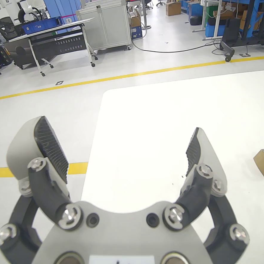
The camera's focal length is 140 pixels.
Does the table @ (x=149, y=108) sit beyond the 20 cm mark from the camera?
yes

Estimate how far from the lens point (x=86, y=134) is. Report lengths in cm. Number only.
143.0

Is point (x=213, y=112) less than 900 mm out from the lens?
yes

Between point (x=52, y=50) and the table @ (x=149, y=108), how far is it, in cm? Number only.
304.0

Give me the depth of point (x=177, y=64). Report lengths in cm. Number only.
212.5

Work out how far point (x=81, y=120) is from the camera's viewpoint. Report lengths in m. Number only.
1.582

